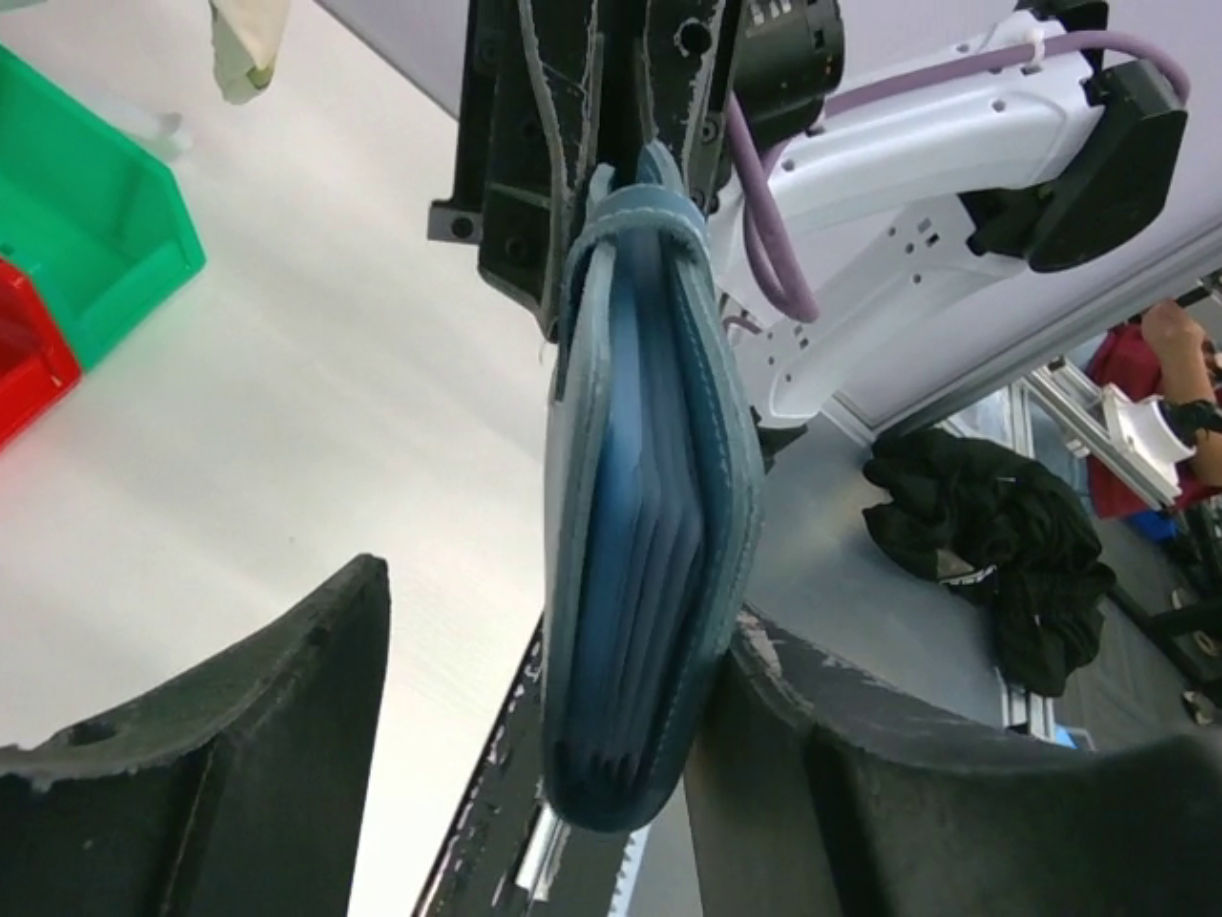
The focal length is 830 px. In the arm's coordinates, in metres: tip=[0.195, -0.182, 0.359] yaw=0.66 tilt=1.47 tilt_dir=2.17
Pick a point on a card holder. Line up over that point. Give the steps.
Card holder: at (653, 488)
Going straight down, the gripper lands at: (178, 832)
Error right in the image ≈ -0.014 m (measured in the arm's xy plane; from this camera angle, the point appears right of the landing spot)
Error up in the image ≈ -0.017 m (measured in the arm's xy plane; from this camera angle, the point appears above the landing spot)
Image right, in the arm's axes = (cos(yaw), sin(yaw)) = (cos(0.66), sin(0.66)) = (0.790, 0.613)
Image up, in the arm's axes = (-sin(yaw), cos(yaw)) = (-0.613, 0.790)
Move = error right × image right + error up × image up = -0.014 × (0.790, 0.613) + (-0.017) × (-0.613, 0.790) = (-0.001, -0.022) m
Goal = tip + move = (0.195, -0.182) + (-0.001, -0.022) = (0.194, -0.204) m
Length of the move = √((-0.001)² + (-0.022)²) = 0.022 m
Already lined up (within 0.02 m)? 0.022 ≥ 0.02, so no
